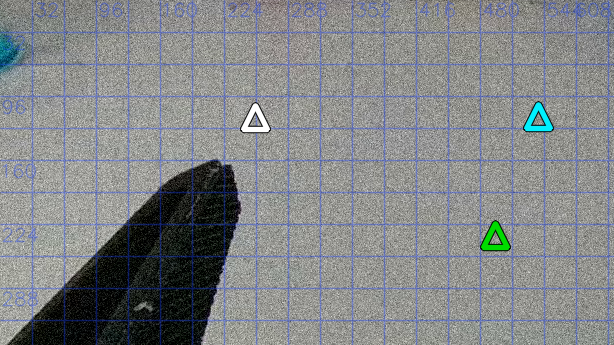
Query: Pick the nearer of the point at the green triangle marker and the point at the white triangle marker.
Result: The closer one is the point at the green triangle marker.
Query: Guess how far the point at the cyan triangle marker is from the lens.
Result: I'd estimate 0.381 m.
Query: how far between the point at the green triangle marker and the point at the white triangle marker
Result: Just about 0.170 m.
